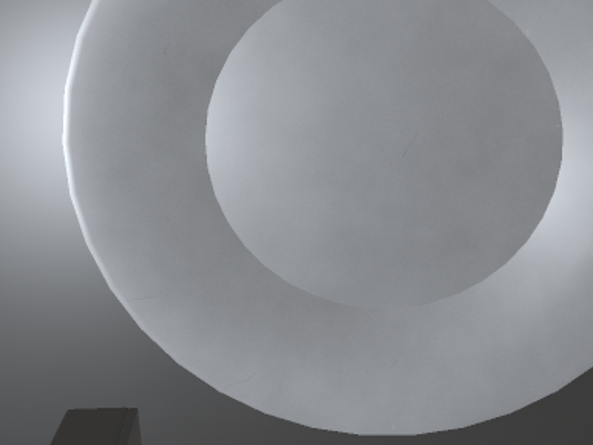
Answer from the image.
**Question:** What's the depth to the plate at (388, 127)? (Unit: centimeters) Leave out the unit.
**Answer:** 36

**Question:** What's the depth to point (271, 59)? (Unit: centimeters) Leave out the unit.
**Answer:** 35

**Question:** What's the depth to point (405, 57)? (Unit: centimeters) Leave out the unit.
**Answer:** 34

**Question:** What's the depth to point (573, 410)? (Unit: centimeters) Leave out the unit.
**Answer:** 40

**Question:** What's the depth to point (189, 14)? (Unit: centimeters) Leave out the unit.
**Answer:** 34

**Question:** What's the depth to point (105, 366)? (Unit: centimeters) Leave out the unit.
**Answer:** 42

